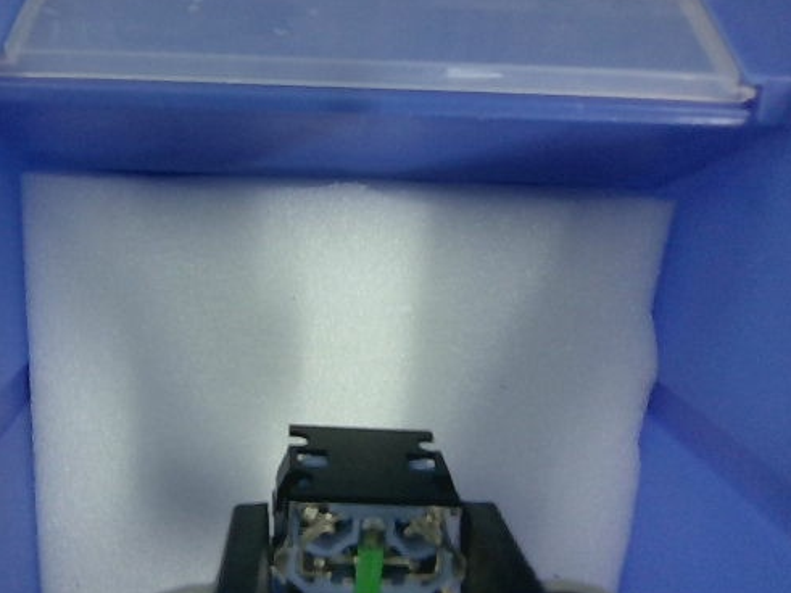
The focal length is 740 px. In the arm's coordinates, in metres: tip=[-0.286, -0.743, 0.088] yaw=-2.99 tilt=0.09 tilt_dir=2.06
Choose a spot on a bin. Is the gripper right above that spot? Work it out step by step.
Bin: at (21, 60)
Where the gripper would land: (366, 552)
Offset right in the image: about -0.069 m
Offset up in the image: about 0.104 m
Image right, in the arm's axes = (cos(yaw), sin(yaw)) = (cos(-2.99), sin(-2.99)) = (-0.989, -0.151)
Image up, in the arm's axes = (-sin(yaw), cos(yaw)) = (0.151, -0.989)
Move = offset right * image right + offset up * image up = -0.069 * (-0.989, -0.151) + 0.104 * (0.151, -0.989) = (0.084, -0.092) m
Goal = tip + move = (-0.286, -0.743) + (0.084, -0.092) = (-0.202, -0.835) m
Length of the move = sqrt(0.084^2 + (-0.092)^2) = 0.125 m
Lined up (within 0.02 m)? 0.125 >= 0.02, so no
